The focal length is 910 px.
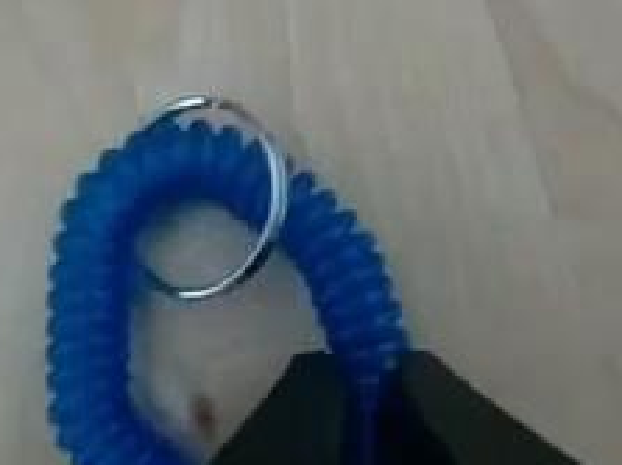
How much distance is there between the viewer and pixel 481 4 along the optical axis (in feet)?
0.366

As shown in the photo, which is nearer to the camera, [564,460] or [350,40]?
[564,460]

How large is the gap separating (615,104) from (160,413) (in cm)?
6.6

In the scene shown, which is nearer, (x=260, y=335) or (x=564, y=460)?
(x=564, y=460)

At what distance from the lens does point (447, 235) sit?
0.357 feet

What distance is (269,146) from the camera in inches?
4.15

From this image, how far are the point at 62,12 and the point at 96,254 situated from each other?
0.033m

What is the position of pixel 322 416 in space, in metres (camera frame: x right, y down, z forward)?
(0.001, 0.018, 0.086)

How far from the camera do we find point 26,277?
0.360 feet

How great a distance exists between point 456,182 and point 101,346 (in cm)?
4.6

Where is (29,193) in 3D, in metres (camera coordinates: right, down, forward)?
(-0.035, -0.005, 0.111)

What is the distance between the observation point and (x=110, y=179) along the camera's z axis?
4.13 inches

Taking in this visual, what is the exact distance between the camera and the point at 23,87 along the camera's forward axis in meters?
0.112

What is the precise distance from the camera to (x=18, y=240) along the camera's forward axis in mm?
110

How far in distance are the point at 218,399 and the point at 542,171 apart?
0.047 m

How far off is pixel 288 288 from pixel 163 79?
0.100 feet

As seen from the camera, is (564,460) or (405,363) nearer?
(564,460)

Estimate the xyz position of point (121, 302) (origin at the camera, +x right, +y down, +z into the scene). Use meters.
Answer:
(-0.022, 0.008, 0.105)

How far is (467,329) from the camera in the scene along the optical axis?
108mm

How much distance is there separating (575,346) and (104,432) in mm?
55

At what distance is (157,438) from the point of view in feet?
0.340
